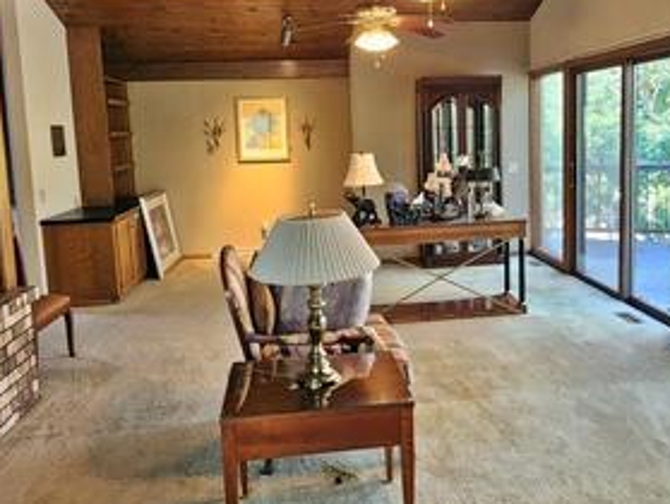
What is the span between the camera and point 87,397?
4103mm

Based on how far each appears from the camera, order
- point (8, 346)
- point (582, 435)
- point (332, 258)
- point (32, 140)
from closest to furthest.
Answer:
point (332, 258) → point (582, 435) → point (8, 346) → point (32, 140)

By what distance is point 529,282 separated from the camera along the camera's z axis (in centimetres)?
625

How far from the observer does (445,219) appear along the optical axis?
17.9 feet

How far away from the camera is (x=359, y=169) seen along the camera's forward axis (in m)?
5.67

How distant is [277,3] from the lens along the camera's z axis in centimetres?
670

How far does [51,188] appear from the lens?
20.9 ft

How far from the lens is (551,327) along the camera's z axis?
4.81 metres

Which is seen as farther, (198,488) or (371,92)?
(371,92)

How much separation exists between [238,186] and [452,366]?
16.3ft

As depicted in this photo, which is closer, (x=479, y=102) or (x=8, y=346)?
(x=8, y=346)

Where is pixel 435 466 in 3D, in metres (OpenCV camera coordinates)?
(0.46, 0.94, 2.97)

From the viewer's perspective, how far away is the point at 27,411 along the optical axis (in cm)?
393

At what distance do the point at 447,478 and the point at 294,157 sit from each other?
6007 millimetres

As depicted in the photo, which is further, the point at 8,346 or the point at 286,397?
the point at 8,346

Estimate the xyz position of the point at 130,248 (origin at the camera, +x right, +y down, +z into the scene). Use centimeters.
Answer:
(-201, -6, 694)

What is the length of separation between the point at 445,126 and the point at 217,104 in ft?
9.44

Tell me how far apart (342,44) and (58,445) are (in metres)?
5.70

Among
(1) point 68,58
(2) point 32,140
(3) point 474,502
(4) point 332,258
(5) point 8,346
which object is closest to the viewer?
(4) point 332,258

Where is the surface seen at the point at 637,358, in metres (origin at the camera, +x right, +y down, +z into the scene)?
(1.93, 0.67, 4.08)

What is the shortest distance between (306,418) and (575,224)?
4.87 metres

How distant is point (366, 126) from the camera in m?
7.37

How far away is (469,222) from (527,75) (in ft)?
8.86
